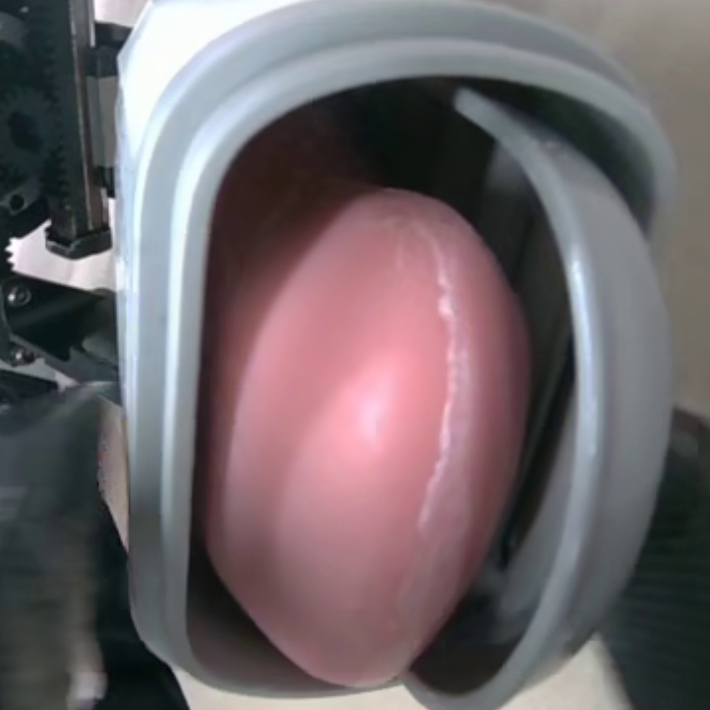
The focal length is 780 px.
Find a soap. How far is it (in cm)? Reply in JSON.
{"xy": [362, 424], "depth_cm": 6.1}
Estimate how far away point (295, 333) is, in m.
0.07
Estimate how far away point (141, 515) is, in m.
0.07
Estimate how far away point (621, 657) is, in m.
0.07
